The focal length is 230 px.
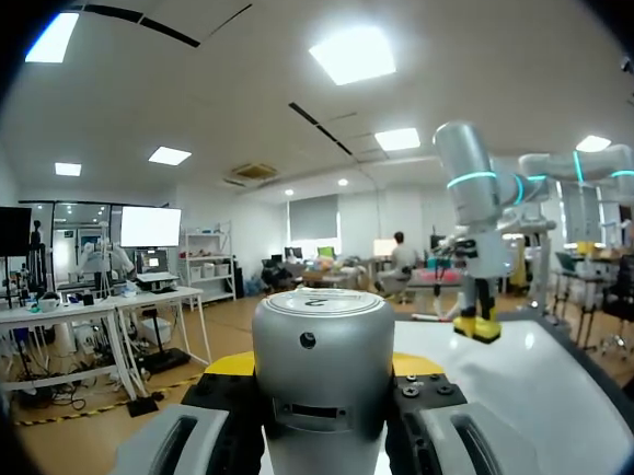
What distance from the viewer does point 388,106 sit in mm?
2317

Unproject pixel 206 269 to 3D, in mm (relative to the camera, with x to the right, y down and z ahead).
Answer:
(-2245, 619, 4295)

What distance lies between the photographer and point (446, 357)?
42.1 centimetres

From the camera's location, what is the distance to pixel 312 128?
287.4 centimetres

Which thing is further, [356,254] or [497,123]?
[356,254]

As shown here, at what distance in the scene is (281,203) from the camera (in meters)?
6.30

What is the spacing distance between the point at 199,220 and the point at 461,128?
509.2cm

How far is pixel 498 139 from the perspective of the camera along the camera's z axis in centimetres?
257.1

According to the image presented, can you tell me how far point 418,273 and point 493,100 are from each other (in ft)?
7.32

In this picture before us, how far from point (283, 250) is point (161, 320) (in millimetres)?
4117

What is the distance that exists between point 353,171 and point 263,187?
207.3cm

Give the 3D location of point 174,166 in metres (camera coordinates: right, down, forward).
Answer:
(-2.540, -1.299, 3.451)

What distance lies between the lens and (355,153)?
377.1 centimetres

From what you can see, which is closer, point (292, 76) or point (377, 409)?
point (377, 409)

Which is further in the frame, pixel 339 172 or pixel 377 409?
pixel 339 172

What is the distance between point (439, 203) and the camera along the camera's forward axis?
4.60 metres

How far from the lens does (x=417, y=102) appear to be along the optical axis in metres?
2.15
